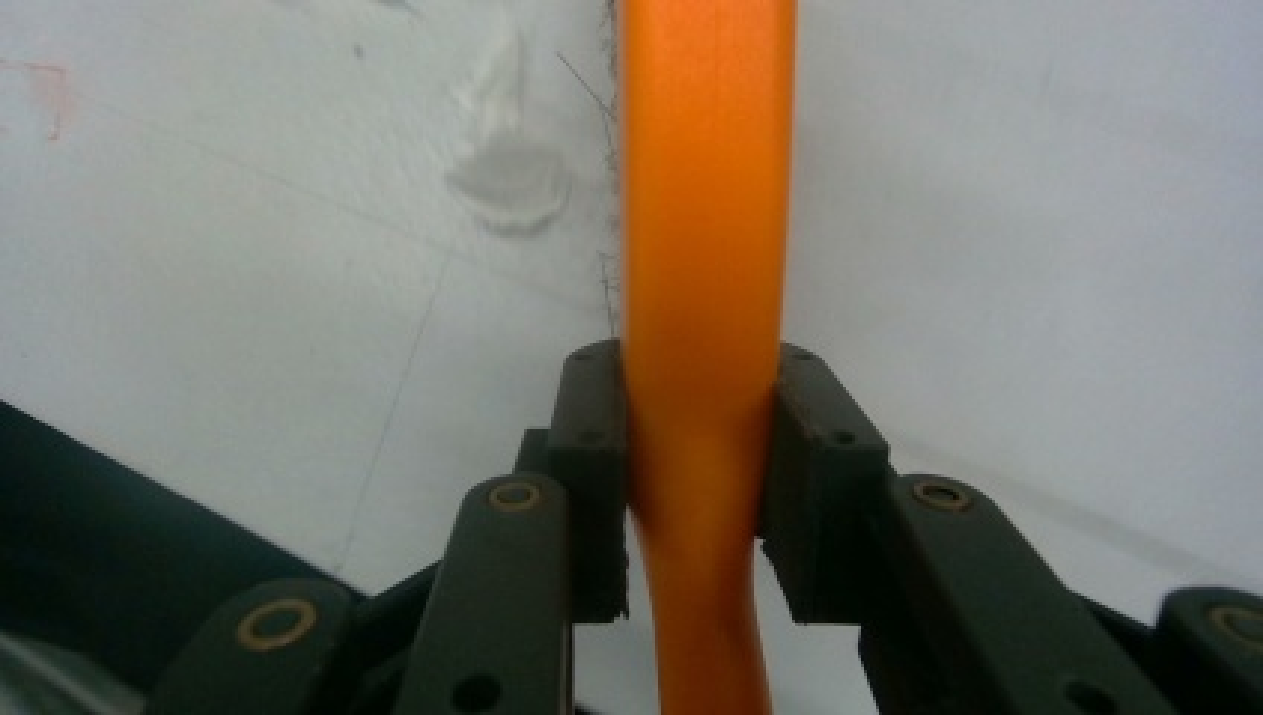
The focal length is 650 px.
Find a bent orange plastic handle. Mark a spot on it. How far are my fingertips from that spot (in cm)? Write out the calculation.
Where the fingertips would meet: pixel (681, 406), depth ~ 11.2 cm
Bent orange plastic handle: pixel (707, 49), depth ~ 7.9 cm
Ahead = object depth - fingertip depth = 7.9 - 11.2 = -3.3 cm
Right of the fingertips ~ 0.1 cm
Down from the fingertips ~ -4.6 cm
Distance = sqrt(ahead**2 + right**2 + down**2) = sqrt((-3.3)**2 + 0.1**2 + (-4.6)**2) = 5.7 cm
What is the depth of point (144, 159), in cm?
20.6
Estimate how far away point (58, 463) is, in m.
0.220
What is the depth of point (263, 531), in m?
0.204
